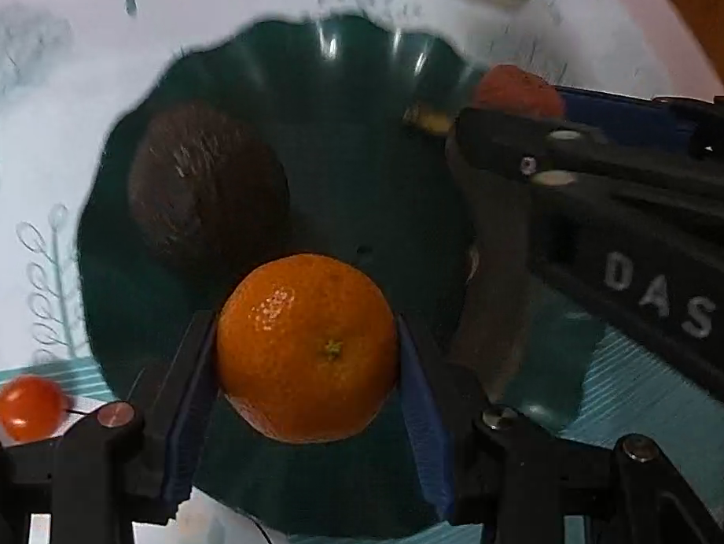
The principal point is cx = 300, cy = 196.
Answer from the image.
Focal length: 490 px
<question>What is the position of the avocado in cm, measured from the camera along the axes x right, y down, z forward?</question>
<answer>(-3.0, -0.3, 15.8)</answer>
